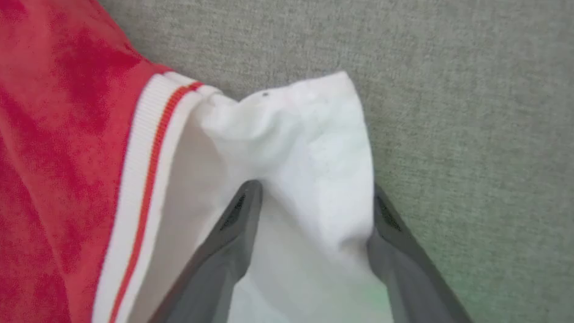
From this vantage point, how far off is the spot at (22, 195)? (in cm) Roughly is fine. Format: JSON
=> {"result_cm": 10}
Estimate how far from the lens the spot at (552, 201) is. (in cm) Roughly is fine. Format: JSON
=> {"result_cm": 9}
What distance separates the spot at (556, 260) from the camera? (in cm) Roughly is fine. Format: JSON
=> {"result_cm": 9}
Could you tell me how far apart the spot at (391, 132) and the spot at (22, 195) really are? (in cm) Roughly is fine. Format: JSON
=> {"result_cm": 12}
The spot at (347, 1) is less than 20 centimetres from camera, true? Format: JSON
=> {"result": true}
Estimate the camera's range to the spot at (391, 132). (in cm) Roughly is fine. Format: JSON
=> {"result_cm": 10}
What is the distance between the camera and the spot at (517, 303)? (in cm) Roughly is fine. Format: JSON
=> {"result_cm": 9}
